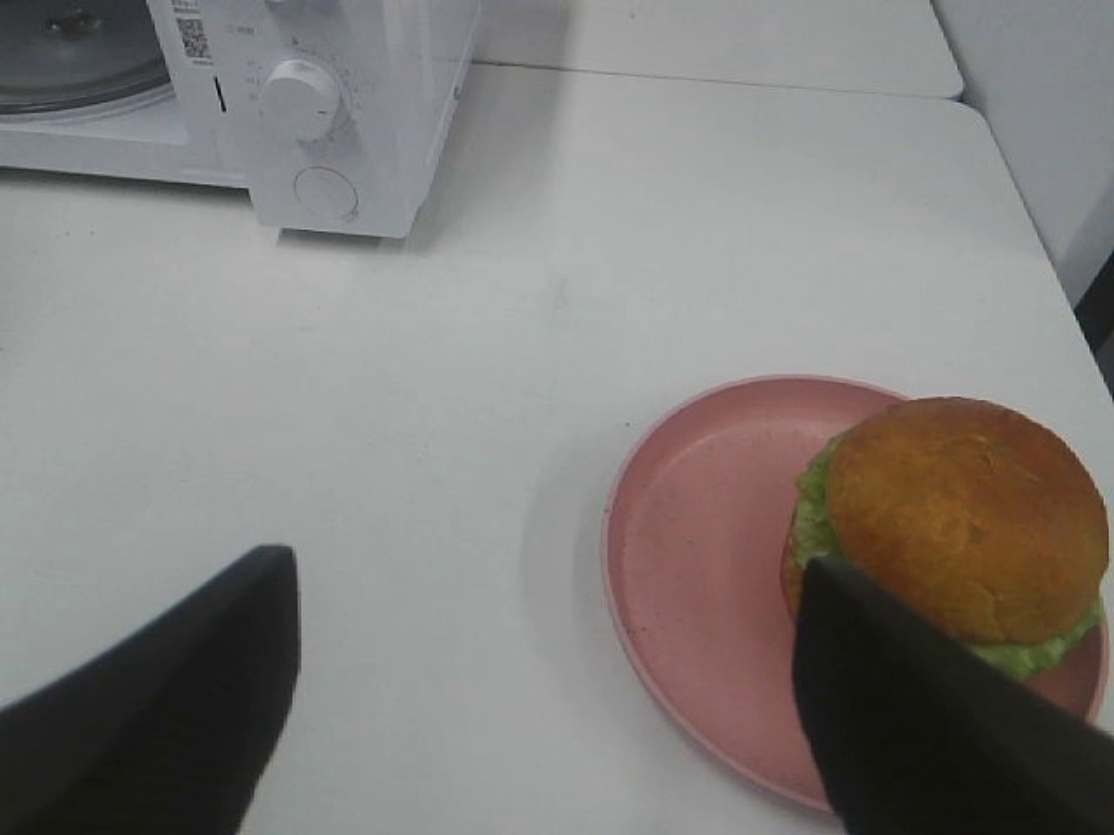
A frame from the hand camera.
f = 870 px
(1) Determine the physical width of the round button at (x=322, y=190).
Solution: Around 3.4 centimeters, I'd say.
